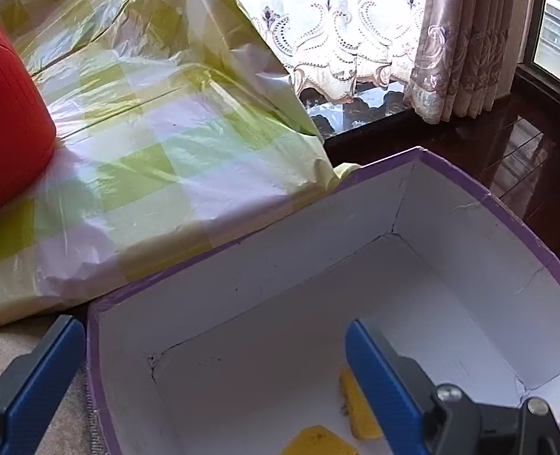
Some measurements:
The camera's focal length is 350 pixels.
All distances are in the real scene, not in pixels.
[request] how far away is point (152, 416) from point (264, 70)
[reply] 11.6 in
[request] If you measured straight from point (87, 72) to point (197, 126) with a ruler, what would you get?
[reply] 9.8 in
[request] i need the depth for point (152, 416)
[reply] 8.8 in
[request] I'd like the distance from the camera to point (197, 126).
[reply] 10.7 in
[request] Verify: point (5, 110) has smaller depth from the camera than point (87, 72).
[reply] yes
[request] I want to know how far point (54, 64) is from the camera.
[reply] 16.1 in
